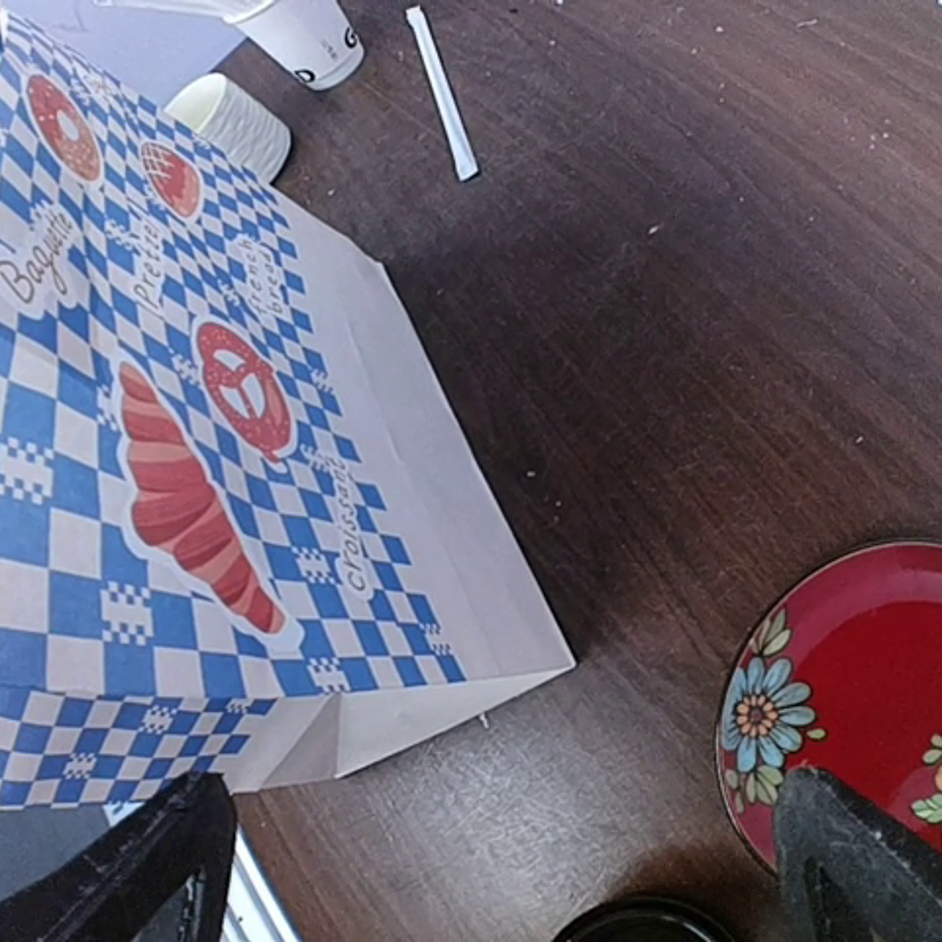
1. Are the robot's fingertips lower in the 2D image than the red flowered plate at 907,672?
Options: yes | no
yes
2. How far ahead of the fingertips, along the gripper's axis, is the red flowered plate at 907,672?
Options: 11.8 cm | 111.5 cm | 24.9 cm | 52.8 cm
11.8 cm
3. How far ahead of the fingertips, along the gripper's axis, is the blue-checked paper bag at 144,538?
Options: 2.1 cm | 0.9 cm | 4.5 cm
4.5 cm
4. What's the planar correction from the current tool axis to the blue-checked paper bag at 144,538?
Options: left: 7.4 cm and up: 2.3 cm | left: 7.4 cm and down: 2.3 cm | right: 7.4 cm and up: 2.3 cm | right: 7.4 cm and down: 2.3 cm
left: 7.4 cm and up: 2.3 cm
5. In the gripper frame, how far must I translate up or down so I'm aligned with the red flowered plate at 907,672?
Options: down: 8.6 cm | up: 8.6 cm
down: 8.6 cm
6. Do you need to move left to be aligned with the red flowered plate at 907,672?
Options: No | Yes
No
